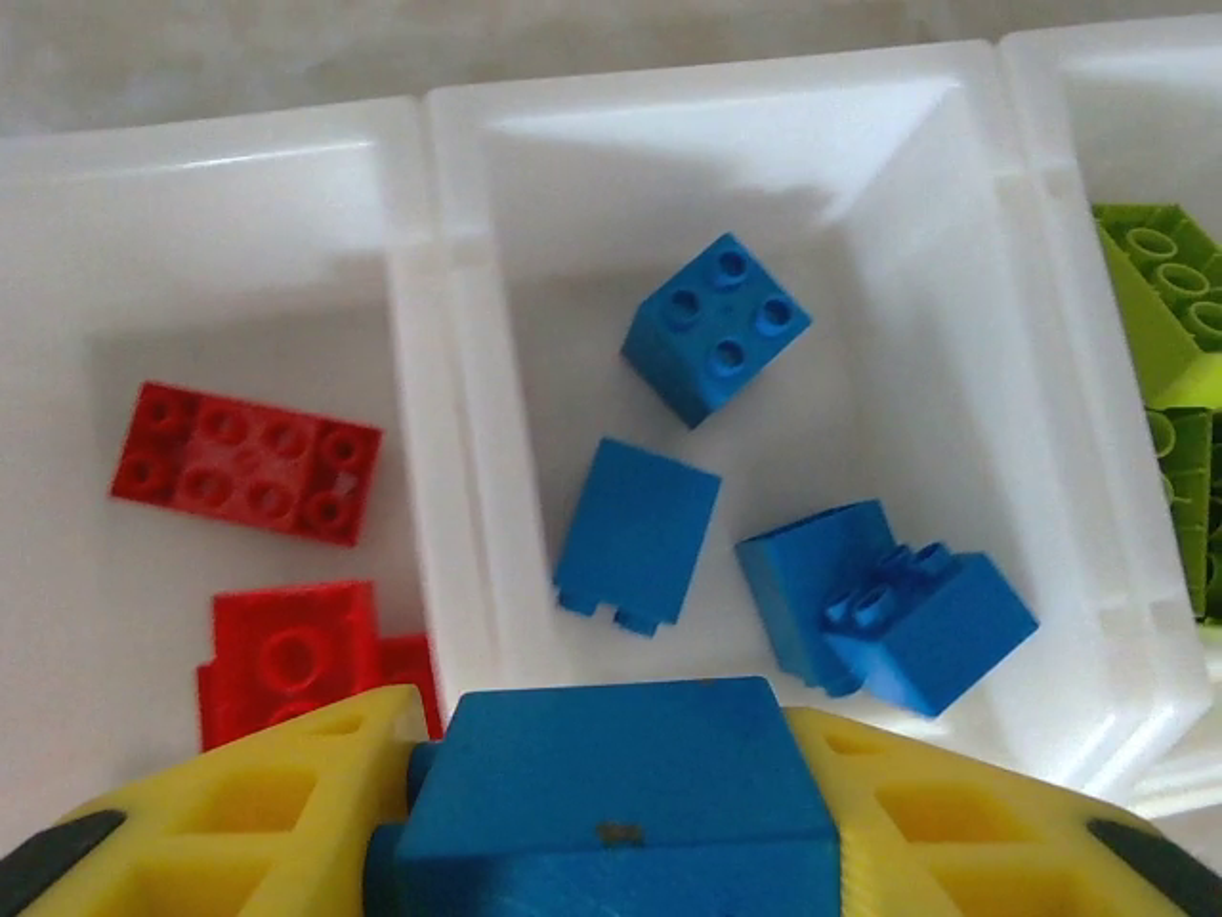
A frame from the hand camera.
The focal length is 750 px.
<question>check: width of the blue lego located at (718, 319) < 94 mm? (yes/no)</question>
<answer>Yes</answer>
<question>Before I do anything, I need to know how wide the small blue brick located at (936, 616) is. Measure in millimeters.</question>
<answer>37 mm</answer>
<question>What distance separates the small blue brick located at (936, 616) from the blue lego located at (718, 319)? Measure in millimeters.</question>
<answer>83 mm</answer>
